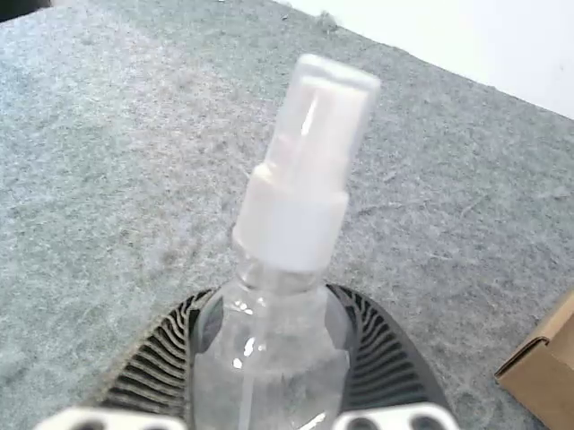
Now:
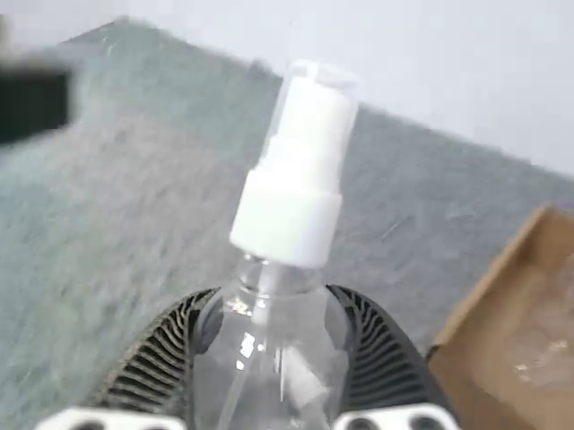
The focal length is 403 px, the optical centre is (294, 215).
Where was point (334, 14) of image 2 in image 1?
out of view
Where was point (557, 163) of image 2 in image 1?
out of view
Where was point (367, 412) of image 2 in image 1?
on the gripper
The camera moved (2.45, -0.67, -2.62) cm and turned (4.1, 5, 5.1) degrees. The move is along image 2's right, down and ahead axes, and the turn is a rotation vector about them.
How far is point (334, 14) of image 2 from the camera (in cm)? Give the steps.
Same point in image 1: out of view, so can't triangulate
Depth by eye ≈ 56.0 cm
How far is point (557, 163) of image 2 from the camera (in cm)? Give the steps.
Same point in image 1: out of view, so can't triangulate
Depth by eye ≈ 50.4 cm
